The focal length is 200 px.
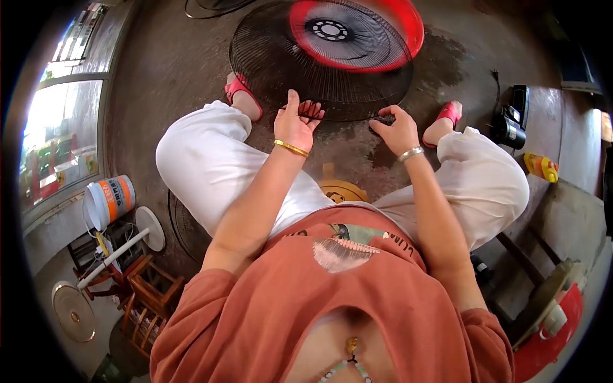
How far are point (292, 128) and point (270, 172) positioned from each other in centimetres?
8.4

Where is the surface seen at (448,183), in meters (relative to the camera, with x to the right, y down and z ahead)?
(0.284, -0.023, 0.366)

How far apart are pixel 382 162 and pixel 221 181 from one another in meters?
0.593

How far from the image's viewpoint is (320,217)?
34.8cm

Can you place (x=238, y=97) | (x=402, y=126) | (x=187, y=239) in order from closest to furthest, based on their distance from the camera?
1. (x=402, y=126)
2. (x=238, y=97)
3. (x=187, y=239)

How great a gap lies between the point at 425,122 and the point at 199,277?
804 millimetres

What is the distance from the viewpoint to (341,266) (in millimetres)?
232

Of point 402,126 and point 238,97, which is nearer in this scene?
point 402,126

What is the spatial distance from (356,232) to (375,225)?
0.141 feet

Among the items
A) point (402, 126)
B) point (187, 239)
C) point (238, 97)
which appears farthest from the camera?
point (187, 239)

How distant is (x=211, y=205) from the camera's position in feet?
1.018

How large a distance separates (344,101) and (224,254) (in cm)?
59.9

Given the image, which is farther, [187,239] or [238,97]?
[187,239]

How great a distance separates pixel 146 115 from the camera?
671 millimetres

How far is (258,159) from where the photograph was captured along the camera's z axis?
403mm

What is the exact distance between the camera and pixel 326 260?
0.754 ft

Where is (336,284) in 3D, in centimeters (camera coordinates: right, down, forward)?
(1.8, 10.0, 20.0)

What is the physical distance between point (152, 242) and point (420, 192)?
1458 mm

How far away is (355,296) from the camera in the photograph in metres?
0.183

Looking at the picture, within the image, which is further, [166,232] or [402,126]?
[166,232]

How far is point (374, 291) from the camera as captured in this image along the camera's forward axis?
0.616ft

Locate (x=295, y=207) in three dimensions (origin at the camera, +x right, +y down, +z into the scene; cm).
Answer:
(-5.2, 2.8, 41.0)

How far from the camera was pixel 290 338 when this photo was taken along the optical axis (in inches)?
5.69
